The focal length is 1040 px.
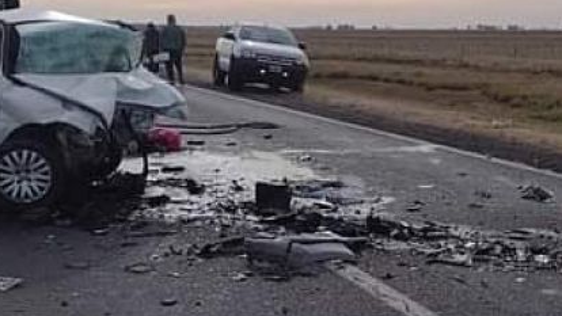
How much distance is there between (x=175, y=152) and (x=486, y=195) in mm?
4608

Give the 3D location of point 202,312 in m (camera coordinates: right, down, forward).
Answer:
(-0.45, 0.90, 6.16)

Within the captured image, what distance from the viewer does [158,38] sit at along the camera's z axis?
97.4 feet

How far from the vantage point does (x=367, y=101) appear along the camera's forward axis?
2714 cm

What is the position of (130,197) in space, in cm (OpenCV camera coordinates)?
(-142, 38, 1010)

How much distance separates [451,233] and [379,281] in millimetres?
1767

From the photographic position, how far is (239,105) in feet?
74.8

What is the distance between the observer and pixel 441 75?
40291mm

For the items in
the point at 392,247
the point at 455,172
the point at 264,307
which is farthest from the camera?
the point at 455,172

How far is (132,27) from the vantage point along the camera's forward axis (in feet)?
35.5

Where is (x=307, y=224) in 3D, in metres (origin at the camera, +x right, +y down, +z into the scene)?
(0.22, 0.54, 8.54)

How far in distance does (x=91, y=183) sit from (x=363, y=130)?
7.94 metres

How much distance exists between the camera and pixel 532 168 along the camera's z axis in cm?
1290

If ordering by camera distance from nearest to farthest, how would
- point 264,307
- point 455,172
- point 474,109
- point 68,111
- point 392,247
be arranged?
point 264,307 < point 392,247 < point 68,111 < point 455,172 < point 474,109

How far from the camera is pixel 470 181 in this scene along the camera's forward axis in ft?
38.1

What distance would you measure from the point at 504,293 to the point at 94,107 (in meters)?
4.57

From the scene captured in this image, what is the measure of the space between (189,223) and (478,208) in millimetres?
2755

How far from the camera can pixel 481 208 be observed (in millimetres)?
9736

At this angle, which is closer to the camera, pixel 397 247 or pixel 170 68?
pixel 397 247

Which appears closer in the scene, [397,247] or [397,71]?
[397,247]

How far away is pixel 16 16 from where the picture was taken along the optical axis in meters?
10.2

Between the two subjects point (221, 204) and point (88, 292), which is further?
point (221, 204)

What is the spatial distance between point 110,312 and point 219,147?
8.42 m
